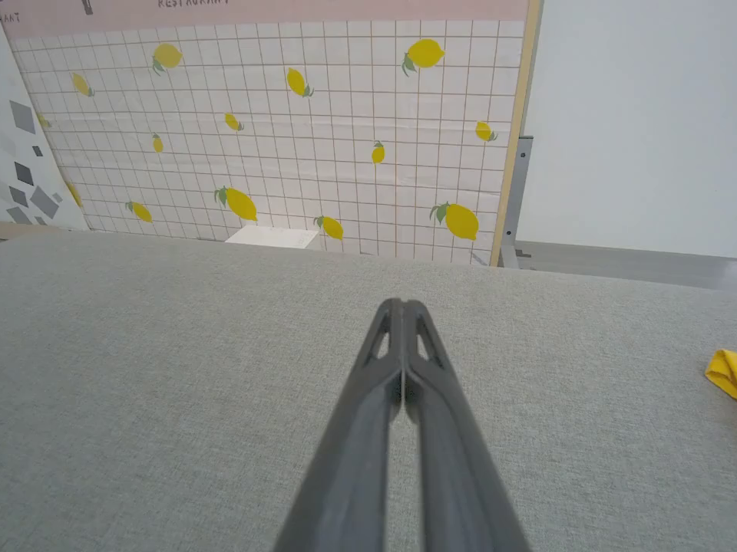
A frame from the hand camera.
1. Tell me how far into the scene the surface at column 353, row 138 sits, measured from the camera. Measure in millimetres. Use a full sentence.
Seen from the camera, the surface at column 353, row 138 lies at a depth of 868 mm.
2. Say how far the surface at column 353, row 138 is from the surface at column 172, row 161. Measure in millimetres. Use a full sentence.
The distance of the surface at column 353, row 138 from the surface at column 172, row 161 is about 512 mm.
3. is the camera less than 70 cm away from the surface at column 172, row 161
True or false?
False
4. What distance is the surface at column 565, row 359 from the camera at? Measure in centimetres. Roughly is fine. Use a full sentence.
The depth of the surface at column 565, row 359 is 29 cm.
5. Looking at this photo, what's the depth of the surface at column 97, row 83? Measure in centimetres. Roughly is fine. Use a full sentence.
Seen from the camera, the surface at column 97, row 83 lies at a depth of 96 cm.
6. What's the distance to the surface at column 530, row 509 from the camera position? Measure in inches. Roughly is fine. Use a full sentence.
The surface at column 530, row 509 appears at a camera distance of 8 in.
